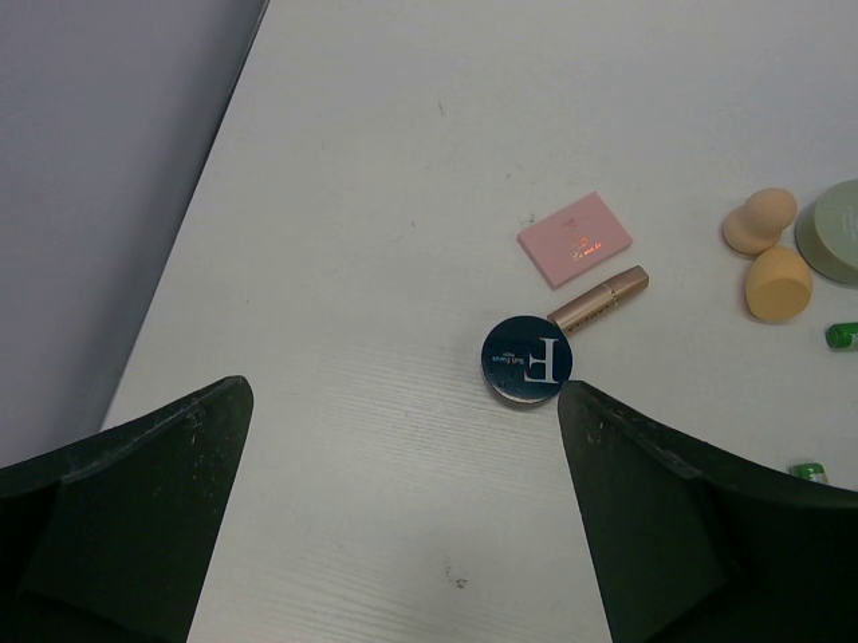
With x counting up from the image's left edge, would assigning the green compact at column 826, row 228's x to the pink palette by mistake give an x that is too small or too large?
Too large
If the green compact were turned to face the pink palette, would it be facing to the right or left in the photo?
Left
